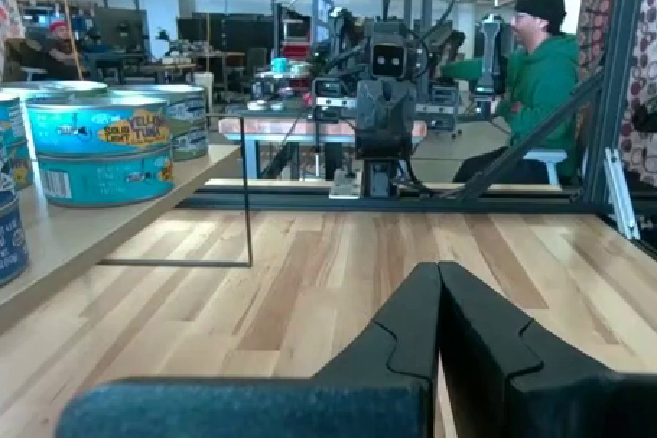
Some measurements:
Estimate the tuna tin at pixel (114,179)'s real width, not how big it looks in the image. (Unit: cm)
That'd be about 3cm.
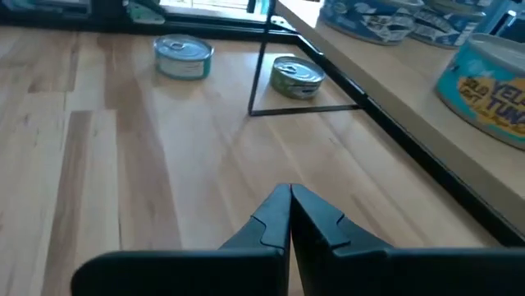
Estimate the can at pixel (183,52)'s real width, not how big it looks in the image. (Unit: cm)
That'd be about 8cm.
